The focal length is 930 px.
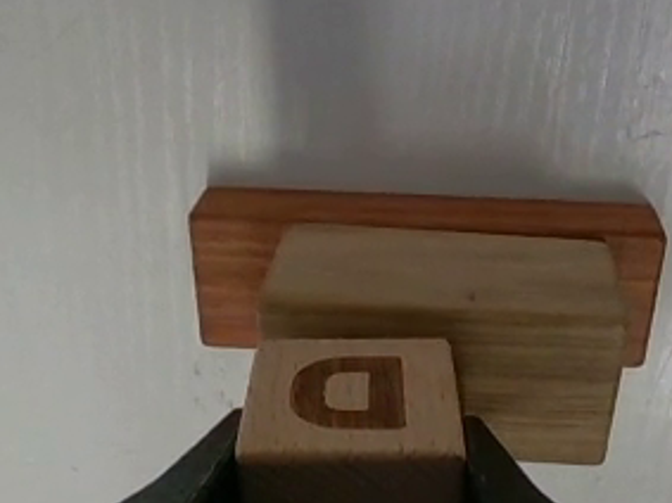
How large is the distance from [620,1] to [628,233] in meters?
0.042

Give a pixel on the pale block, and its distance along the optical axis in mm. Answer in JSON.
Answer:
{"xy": [459, 326], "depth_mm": 148}

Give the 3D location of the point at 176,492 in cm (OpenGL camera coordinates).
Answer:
(-1.8, -2.8, -10.7)

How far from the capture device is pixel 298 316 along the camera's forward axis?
15.1cm

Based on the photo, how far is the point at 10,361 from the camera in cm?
21.7

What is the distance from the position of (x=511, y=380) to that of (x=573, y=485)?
2.97 inches

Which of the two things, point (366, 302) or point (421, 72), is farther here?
point (421, 72)

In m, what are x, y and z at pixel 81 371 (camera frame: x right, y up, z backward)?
(-0.058, -0.028, -0.215)

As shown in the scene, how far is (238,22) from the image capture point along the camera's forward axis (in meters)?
0.175

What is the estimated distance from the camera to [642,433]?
0.669 ft

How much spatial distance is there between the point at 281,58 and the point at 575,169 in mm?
60

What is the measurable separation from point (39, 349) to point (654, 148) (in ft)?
0.460

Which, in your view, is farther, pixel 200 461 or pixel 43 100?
pixel 43 100

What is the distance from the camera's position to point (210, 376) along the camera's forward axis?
0.212 m

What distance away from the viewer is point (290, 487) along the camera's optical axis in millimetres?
122

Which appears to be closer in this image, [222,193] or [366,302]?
[366,302]

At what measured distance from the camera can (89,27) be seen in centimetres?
17.9

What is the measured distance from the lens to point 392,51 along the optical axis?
17.3 centimetres

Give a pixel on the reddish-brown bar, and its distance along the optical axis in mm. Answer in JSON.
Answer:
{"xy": [233, 243], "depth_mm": 180}
